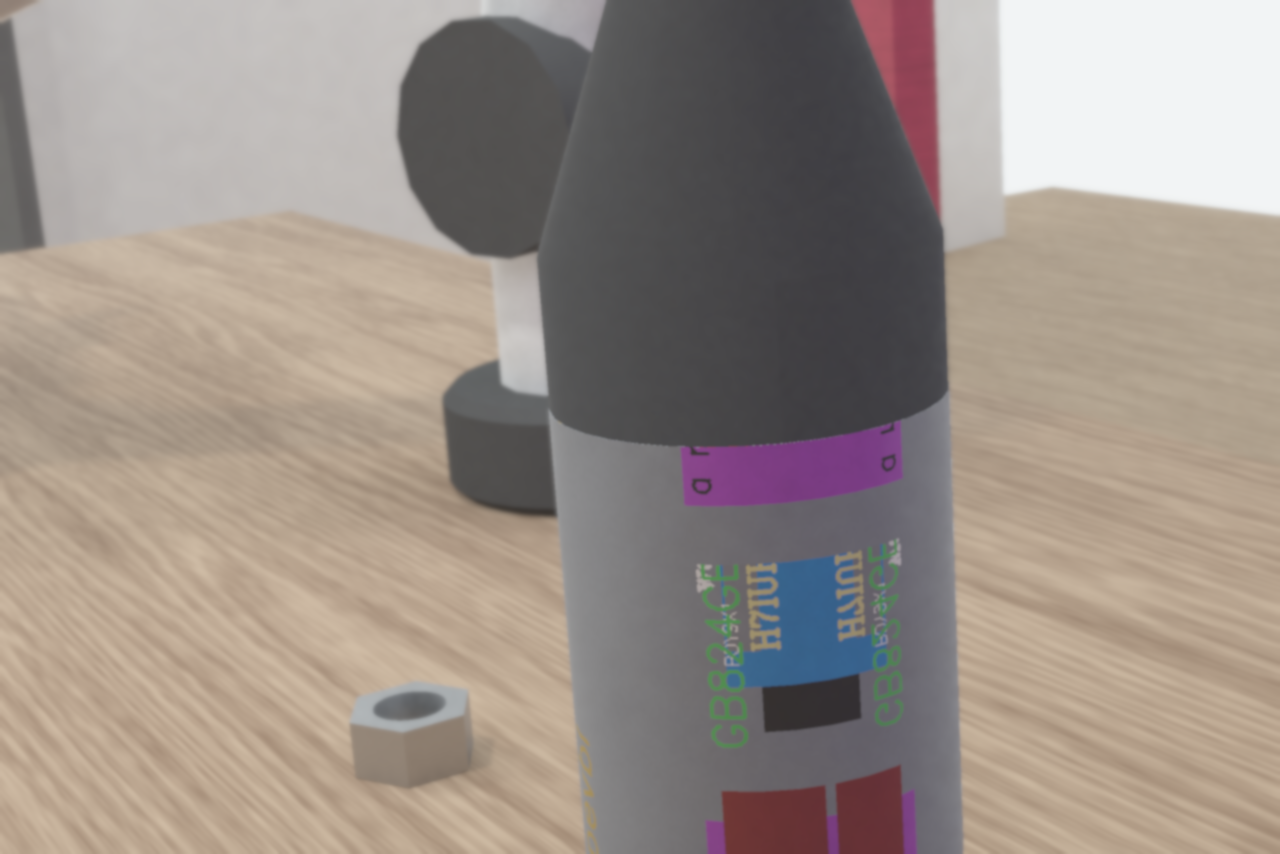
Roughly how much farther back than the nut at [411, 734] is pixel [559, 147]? Around 5.9 inches
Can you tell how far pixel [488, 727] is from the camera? Around 18.8 inches
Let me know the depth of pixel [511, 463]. Around 24.8 inches
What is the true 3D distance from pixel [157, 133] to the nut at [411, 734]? Around 142.7 inches
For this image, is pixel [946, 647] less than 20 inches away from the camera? Yes
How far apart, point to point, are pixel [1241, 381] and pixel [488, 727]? Around 149.0 inches
